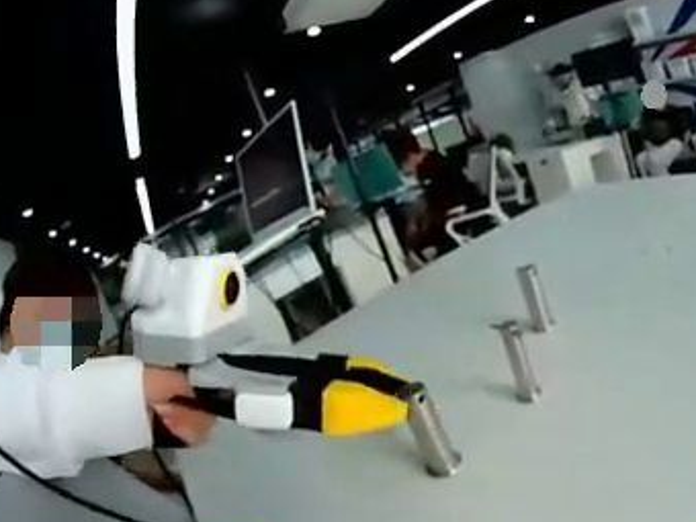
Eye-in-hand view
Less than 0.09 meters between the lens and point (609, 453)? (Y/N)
N
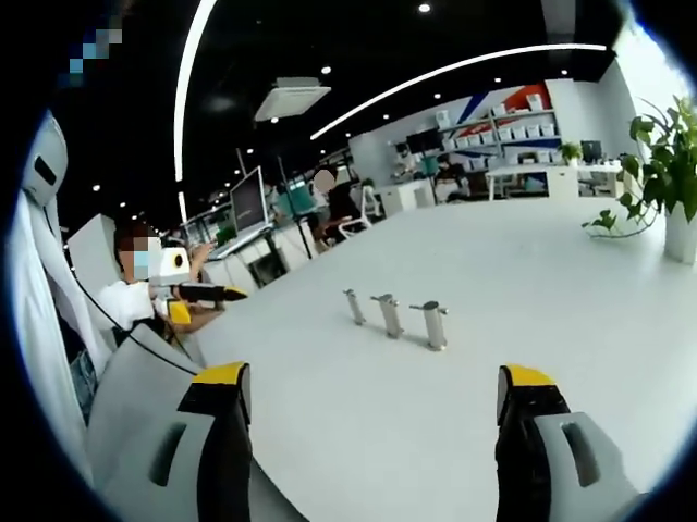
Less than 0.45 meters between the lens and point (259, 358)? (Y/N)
Y
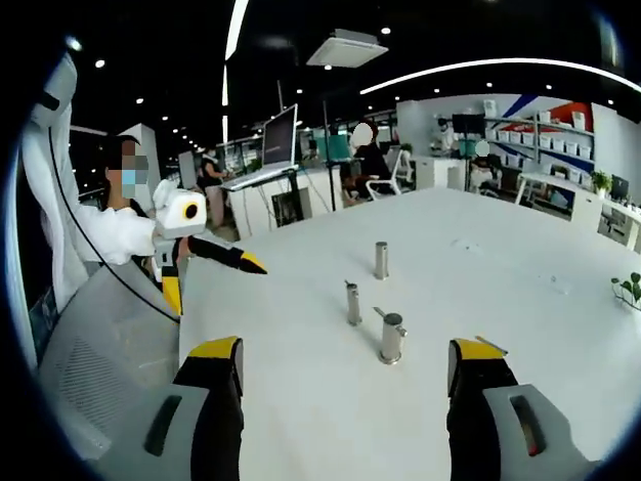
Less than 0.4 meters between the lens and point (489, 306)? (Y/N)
Y
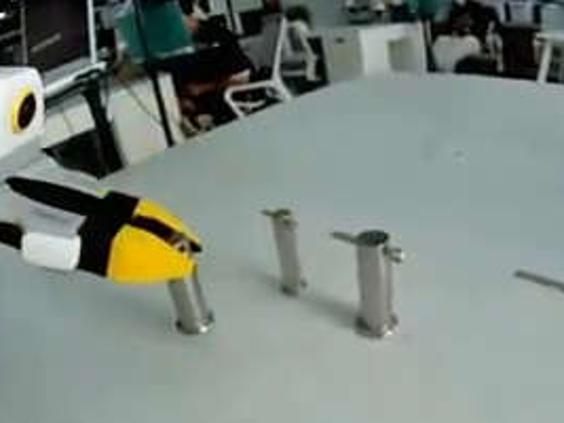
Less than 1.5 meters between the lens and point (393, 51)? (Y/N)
N
